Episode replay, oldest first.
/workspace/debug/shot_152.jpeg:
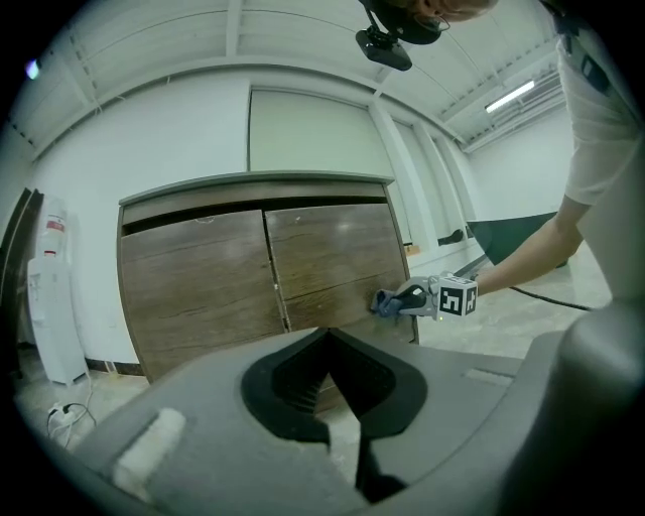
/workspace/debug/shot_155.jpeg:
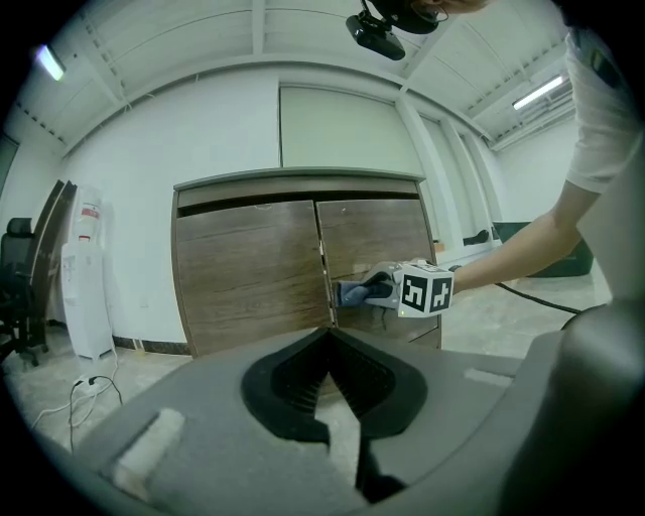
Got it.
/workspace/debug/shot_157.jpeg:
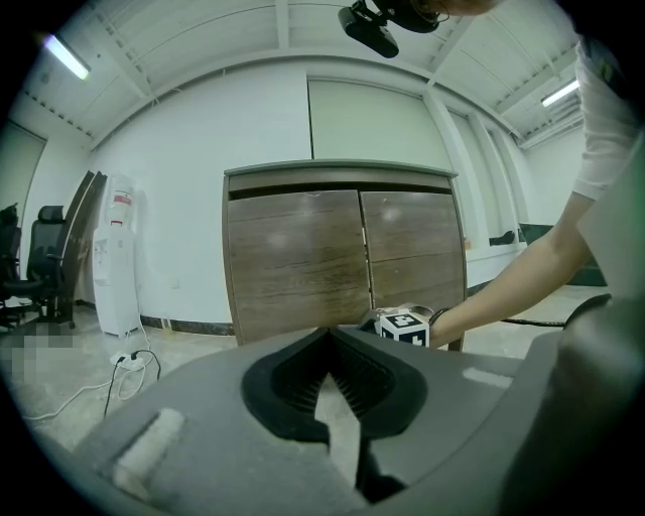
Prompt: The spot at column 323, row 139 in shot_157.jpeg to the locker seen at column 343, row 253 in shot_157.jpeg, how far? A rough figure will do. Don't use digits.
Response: one hundred twenty-six centimetres

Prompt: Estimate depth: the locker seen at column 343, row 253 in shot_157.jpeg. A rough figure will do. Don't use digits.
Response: forty centimetres

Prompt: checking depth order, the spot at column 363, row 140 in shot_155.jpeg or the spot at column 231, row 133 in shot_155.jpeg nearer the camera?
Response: the spot at column 231, row 133 in shot_155.jpeg

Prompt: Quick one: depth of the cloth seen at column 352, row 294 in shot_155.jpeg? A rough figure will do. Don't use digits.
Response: thirty-four centimetres

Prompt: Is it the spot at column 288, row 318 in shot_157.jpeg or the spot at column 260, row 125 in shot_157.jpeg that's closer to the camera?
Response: the spot at column 288, row 318 in shot_157.jpeg

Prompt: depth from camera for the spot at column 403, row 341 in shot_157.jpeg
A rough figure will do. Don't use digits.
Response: twenty centimetres

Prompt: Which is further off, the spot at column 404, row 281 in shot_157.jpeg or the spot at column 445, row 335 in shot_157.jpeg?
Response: the spot at column 404, row 281 in shot_157.jpeg

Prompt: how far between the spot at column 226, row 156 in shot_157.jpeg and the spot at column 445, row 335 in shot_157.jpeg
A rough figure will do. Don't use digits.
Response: one hundred forty-five centimetres

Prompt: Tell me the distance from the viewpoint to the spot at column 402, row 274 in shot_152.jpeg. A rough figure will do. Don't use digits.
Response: forty-three centimetres

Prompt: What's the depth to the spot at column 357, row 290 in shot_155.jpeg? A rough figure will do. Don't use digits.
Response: thirty-four centimetres

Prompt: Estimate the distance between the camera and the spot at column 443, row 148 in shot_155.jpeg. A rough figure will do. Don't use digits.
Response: one hundred forty-nine centimetres

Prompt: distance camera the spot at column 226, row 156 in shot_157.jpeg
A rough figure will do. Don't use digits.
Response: eighty-nine centimetres

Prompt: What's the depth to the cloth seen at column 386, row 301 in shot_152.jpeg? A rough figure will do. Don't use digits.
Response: thirty-seven centimetres

